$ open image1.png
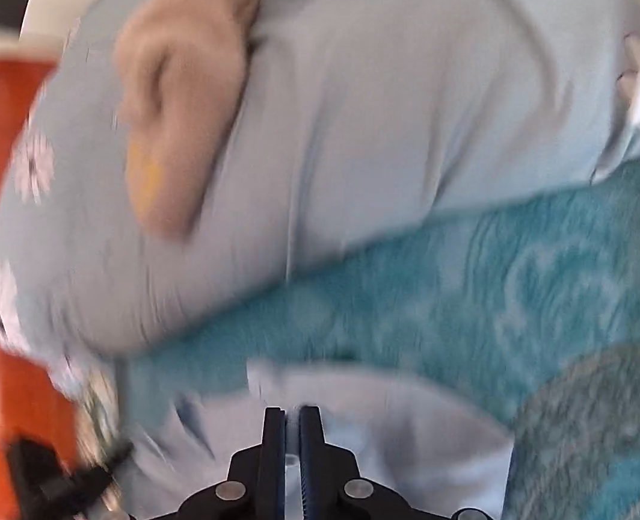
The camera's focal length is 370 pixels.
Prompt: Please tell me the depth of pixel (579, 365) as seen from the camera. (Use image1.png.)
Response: 0.116 m.

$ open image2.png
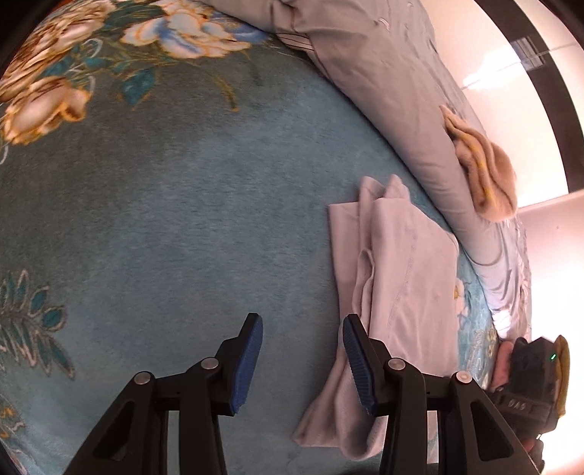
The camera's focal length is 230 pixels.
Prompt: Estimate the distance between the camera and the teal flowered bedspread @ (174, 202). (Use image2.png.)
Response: 0.132 m.

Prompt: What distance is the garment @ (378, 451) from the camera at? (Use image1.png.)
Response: 0.152 m.

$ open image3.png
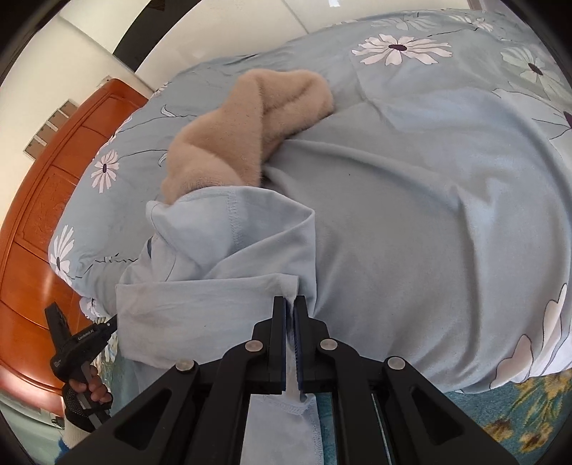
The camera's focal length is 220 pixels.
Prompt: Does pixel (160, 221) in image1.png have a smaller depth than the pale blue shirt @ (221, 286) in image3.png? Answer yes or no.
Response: No.

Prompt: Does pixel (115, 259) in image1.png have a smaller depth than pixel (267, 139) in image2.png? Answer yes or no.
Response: No.

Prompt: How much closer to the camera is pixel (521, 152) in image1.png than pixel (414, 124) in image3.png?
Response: 0.022 m.

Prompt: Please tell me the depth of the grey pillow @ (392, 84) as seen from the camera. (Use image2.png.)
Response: 0.220 m.

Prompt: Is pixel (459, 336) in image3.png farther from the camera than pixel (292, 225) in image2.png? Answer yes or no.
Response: No.

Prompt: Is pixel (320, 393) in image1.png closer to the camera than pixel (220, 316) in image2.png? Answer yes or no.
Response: No.

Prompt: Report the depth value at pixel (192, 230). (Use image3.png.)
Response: 0.151 m.

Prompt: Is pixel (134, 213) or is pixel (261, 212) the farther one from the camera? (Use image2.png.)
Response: Pixel (261, 212).

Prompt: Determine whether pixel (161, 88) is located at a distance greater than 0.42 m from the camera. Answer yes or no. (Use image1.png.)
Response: No.

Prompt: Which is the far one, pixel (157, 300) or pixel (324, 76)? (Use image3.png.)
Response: Pixel (324, 76).

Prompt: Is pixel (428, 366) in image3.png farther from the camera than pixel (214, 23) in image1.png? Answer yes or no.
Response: No.

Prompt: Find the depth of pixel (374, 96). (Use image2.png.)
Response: 0.224 m.

